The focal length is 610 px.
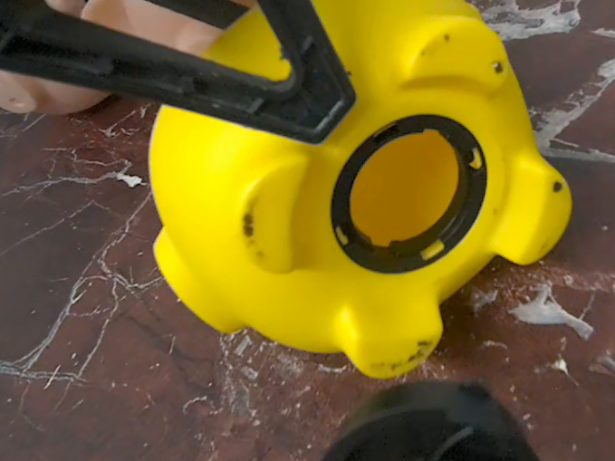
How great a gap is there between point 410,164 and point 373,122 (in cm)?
1.9

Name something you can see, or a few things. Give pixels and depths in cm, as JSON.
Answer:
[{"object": "black plug disc", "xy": [429, 457], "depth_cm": 9.5}]

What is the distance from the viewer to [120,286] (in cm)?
29.8

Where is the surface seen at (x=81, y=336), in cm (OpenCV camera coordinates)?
(-9.1, 3.9, 29.0)

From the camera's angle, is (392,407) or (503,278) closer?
(392,407)

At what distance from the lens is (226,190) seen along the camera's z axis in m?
0.15

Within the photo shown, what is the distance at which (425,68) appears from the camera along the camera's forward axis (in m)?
0.14

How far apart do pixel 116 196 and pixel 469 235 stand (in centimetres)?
22.1

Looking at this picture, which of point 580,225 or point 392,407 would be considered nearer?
point 392,407

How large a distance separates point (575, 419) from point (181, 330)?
0.16 metres

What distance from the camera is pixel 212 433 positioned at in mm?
229

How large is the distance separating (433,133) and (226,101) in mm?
55

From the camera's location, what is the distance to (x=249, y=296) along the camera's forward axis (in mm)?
167

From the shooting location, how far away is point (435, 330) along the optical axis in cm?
17.8

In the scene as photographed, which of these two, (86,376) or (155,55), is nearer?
(155,55)

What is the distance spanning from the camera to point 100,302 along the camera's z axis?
0.979ft

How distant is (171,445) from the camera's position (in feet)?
0.77

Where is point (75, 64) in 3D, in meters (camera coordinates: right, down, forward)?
(-0.041, -0.029, 0.118)
